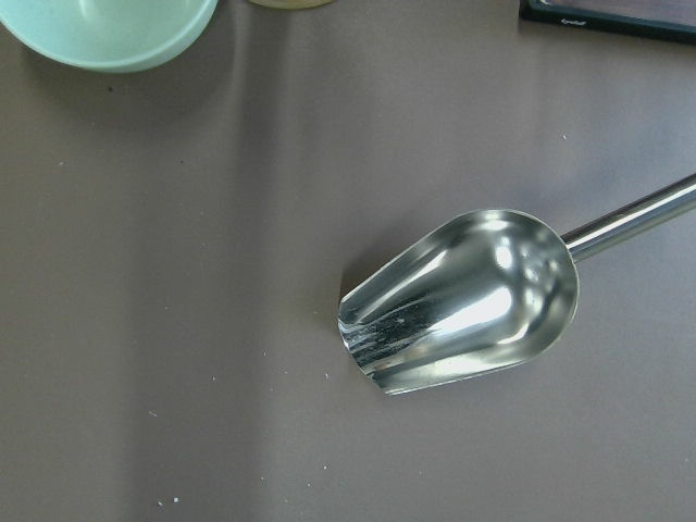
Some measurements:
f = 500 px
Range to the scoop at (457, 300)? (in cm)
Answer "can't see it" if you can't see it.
Roughly 31.2 centimeters.
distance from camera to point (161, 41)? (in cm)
That's 31.7 centimeters.
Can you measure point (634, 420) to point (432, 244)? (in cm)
Best guess: 19.2 centimeters.
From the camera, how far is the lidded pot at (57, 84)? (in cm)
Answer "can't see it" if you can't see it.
can't see it
